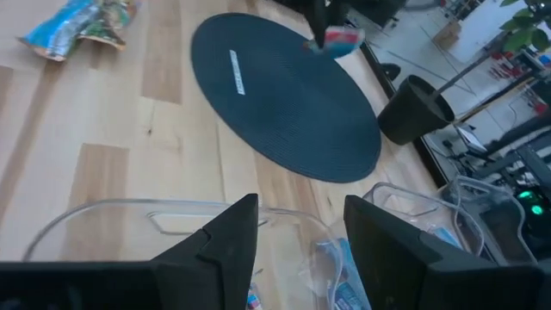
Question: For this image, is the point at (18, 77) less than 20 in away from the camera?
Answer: yes

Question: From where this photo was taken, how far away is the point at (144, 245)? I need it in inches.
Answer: 9.1 in

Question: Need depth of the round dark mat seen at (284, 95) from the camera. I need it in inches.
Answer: 17.8 in

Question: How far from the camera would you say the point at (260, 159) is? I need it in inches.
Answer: 13.8 in

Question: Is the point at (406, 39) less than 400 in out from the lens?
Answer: yes

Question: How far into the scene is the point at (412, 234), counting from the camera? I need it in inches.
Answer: 2.8 in

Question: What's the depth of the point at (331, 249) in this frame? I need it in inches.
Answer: 12.1 in

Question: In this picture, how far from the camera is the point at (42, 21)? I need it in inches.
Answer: 11.9 in

